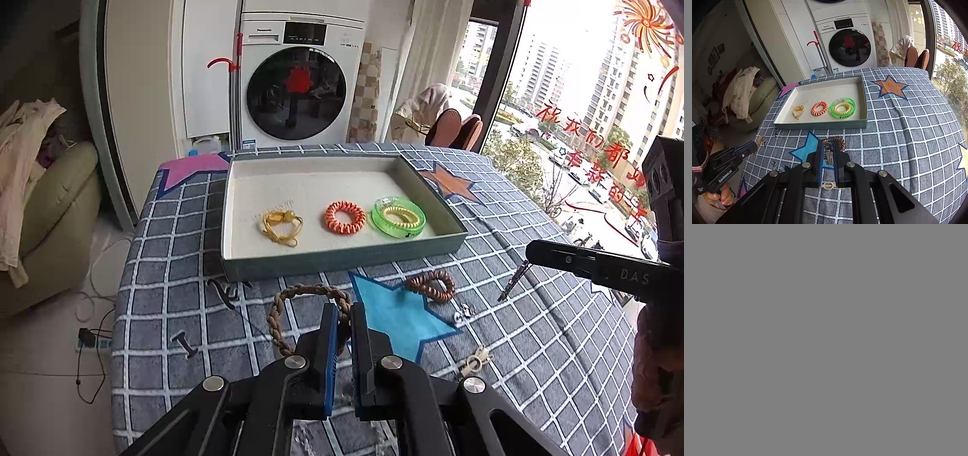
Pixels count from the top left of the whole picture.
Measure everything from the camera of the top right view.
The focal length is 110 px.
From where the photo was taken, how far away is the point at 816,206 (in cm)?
16.1

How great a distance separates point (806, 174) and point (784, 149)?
24.1cm

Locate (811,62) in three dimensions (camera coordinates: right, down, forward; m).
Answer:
(-0.192, -0.718, 1.223)

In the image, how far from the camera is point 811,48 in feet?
3.539

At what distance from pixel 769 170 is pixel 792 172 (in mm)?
249

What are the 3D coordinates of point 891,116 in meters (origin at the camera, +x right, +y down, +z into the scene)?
(0.173, -0.004, 0.248)

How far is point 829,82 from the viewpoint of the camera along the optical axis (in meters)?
0.402

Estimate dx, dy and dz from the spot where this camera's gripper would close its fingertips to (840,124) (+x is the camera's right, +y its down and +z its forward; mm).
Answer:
(31, -20, 126)

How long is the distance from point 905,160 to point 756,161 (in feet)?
1.425

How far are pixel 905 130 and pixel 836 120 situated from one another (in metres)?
0.192

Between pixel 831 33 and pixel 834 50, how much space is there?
8.63 inches

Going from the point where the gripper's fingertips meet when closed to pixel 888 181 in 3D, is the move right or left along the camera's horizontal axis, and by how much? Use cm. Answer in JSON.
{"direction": "right", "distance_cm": 4.2}

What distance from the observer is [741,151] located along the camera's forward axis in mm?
143

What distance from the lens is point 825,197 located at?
0.172m

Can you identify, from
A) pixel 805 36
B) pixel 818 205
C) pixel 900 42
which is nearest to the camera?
pixel 818 205

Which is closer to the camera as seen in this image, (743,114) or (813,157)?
(813,157)

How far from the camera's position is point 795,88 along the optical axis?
0.449 m

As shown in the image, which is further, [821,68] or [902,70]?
[821,68]

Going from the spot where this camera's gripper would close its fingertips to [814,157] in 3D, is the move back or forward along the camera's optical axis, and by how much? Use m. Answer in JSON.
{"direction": "back", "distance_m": 0.037}

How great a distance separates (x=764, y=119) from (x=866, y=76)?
1.598ft

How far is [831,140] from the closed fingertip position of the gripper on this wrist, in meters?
0.121

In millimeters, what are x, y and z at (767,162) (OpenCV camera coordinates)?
(-184, 137, 269)

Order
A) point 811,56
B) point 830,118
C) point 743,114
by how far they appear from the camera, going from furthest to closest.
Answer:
1. point 811,56
2. point 743,114
3. point 830,118

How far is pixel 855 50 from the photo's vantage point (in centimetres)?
101.7

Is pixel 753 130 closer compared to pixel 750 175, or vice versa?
pixel 750 175

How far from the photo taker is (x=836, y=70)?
1.264 meters

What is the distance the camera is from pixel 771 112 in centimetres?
44.1
